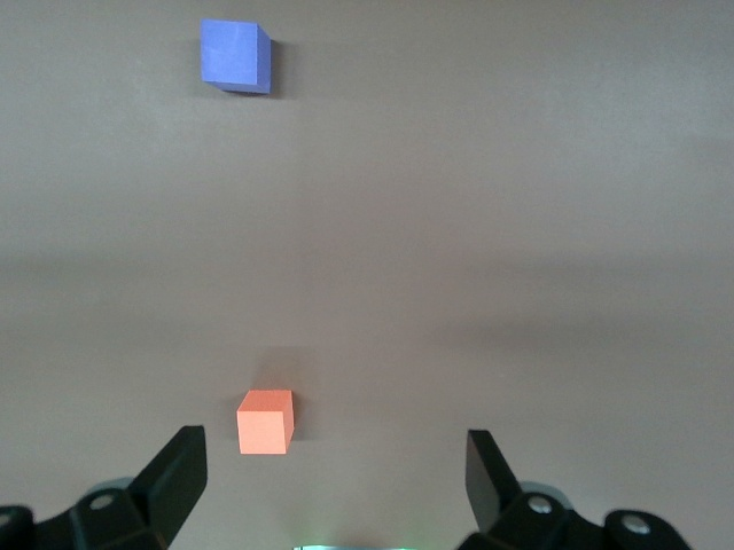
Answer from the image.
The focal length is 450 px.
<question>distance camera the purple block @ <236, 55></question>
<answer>460 millimetres</answer>
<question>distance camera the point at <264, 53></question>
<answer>484 millimetres</answer>
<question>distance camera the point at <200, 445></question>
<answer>147 millimetres</answer>
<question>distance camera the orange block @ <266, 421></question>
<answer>568 millimetres</answer>
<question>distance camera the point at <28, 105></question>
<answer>528 millimetres</answer>
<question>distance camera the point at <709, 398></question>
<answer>616 millimetres</answer>
